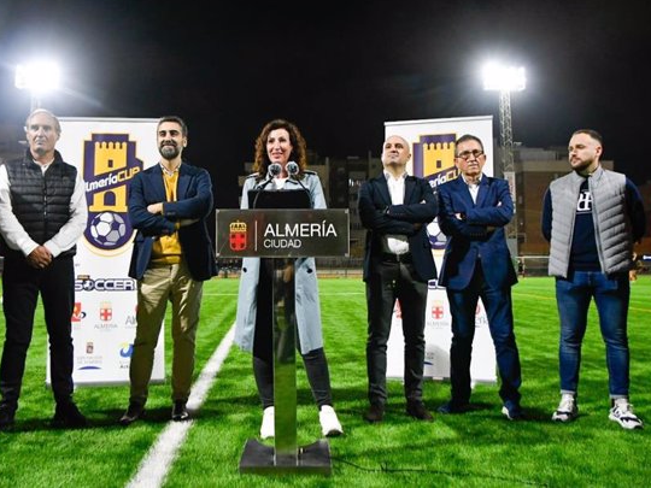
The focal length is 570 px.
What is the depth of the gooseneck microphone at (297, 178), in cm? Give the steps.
Edge pixels: (296, 161), (300, 208)
Actual span parallel to the image plane ≈ 32.9 cm
Apparent span = sqrt((300 - 296)^2 + (208 - 161)^2) = 47 px
Depth = focal length * actual span / apparent span = 570 * 32.9 / 47 = 399.0 cm
